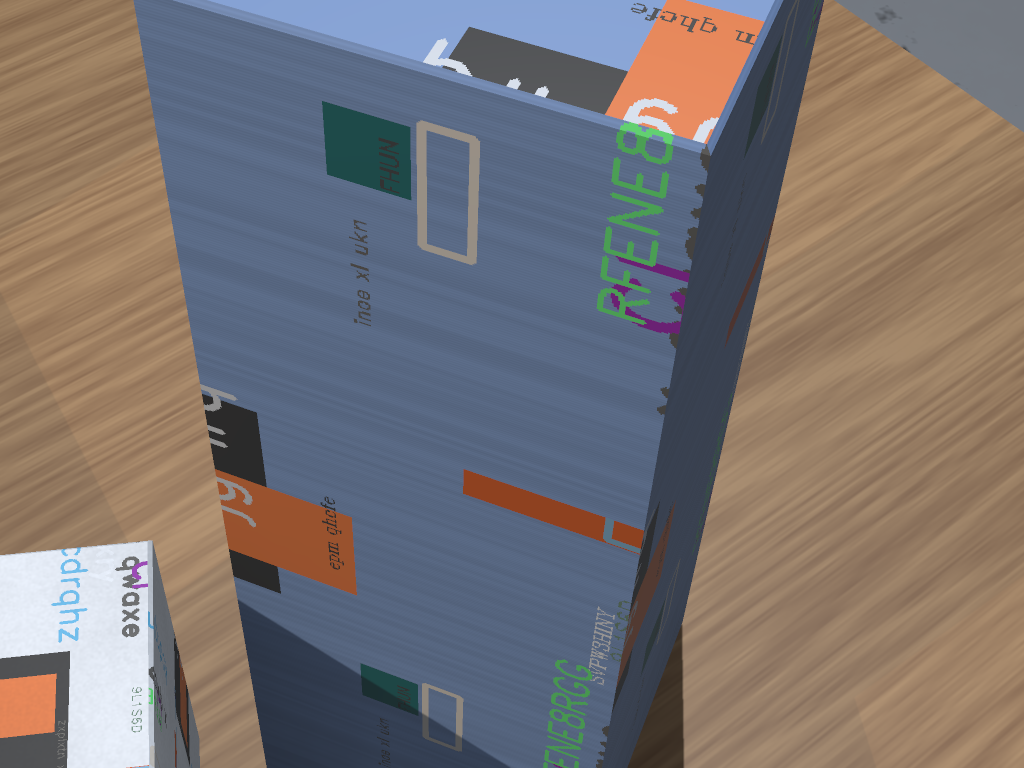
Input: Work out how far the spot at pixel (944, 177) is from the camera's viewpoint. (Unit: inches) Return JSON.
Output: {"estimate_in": 19}
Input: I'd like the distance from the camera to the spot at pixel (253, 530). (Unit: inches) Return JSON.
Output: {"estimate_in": 11}
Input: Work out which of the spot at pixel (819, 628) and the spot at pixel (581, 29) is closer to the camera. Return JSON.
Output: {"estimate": "spot at pixel (581, 29)"}
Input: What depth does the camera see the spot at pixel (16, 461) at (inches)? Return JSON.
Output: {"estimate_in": 16}
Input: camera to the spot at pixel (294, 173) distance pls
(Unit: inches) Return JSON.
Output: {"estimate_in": 8}
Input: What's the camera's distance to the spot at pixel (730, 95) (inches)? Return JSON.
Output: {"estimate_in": 7}
